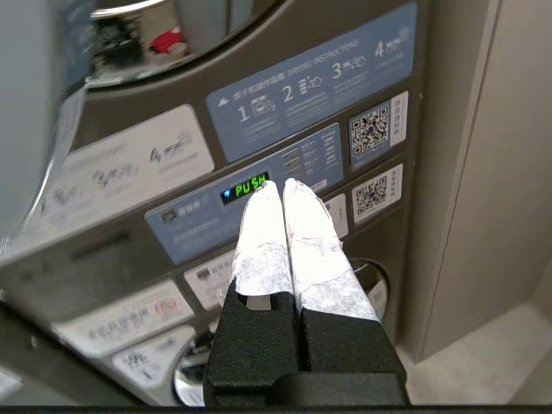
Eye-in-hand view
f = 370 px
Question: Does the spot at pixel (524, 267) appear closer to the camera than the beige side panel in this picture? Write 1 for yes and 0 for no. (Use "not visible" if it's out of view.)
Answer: 0

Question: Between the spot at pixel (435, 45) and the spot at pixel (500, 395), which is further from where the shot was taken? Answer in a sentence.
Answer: Between the spot at pixel (500, 395) and the spot at pixel (435, 45), the object deeper in the scene is the spot at pixel (500, 395).

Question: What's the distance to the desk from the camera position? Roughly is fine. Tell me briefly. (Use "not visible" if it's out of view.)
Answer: not visible

